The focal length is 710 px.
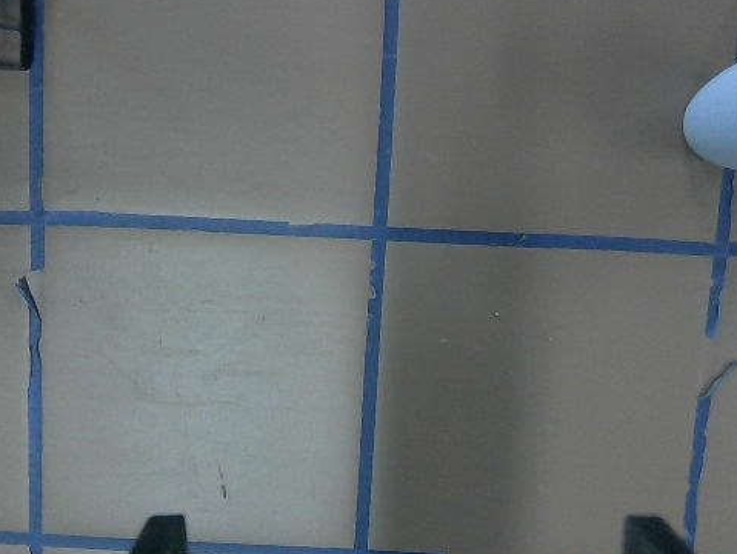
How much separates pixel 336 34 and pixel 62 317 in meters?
0.27

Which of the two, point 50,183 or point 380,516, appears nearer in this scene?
point 50,183

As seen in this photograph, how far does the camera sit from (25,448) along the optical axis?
1.666 feet

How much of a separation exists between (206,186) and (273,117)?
66 millimetres

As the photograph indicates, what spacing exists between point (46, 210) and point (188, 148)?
108 mm

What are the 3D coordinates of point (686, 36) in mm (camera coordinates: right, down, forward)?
(216, -164, 492)

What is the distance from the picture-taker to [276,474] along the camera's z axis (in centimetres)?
51.7

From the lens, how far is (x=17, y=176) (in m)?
0.49

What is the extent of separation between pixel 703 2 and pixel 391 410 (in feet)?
1.16

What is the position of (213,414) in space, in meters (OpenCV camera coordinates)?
(-0.112, 0.099, 0.510)

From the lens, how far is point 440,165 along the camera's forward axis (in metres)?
0.49

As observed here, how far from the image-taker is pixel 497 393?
0.52 meters

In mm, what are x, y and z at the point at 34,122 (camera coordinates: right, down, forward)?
(-229, -106, 482)

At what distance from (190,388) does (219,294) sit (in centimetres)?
7.1

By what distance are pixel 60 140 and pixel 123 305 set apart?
121 millimetres

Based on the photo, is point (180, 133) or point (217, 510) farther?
point (217, 510)

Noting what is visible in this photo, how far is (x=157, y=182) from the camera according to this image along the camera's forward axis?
49.0cm

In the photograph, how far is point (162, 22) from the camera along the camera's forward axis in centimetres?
47.8

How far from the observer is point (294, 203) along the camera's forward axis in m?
0.49

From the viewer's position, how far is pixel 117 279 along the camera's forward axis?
1.628 ft
